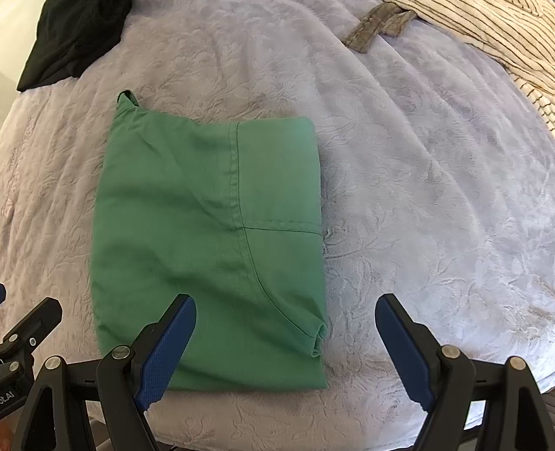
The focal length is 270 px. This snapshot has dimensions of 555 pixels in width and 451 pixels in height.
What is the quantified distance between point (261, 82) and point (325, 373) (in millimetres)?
380

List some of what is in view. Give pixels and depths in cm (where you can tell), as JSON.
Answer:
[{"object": "folded black garment", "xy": [76, 29]}, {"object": "striped cream robe", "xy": [484, 24]}, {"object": "green garment", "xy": [210, 244], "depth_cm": 25.3}, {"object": "lilac bed cover", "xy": [441, 210], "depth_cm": 27.4}]

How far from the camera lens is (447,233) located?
0.870 feet

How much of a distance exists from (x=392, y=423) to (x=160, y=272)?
0.301m

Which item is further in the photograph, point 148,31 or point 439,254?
point 148,31

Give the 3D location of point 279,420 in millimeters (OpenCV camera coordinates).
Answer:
(1, 206, 226)

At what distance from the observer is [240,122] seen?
281 mm

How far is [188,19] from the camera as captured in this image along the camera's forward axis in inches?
16.04

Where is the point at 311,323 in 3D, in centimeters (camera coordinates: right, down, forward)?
(3.1, 8.8, 22.6)

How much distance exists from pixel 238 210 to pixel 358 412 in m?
0.249

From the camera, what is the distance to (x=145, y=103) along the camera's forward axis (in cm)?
35.6

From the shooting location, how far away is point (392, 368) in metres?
0.233

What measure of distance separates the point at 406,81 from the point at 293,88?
175 millimetres

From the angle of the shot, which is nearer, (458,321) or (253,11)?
(458,321)

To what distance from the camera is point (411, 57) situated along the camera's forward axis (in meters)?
0.338

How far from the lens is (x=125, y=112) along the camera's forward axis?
0.298m

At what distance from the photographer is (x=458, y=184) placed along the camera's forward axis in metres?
0.280
